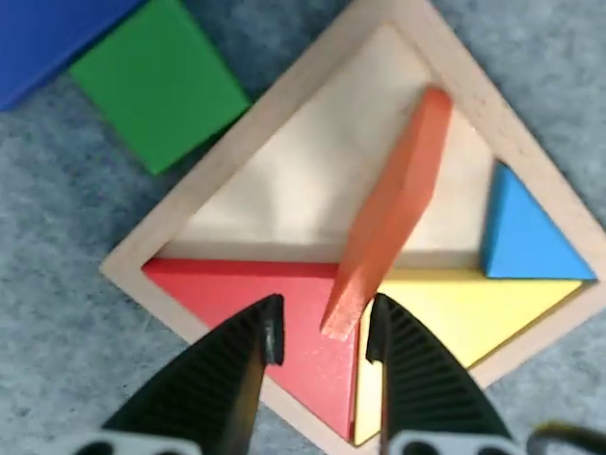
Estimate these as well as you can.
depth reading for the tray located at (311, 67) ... 115 mm
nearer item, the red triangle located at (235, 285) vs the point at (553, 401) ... the red triangle located at (235, 285)
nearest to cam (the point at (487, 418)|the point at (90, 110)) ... the point at (487, 418)
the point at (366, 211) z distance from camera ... 127 mm
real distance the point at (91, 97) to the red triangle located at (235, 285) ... 67 mm
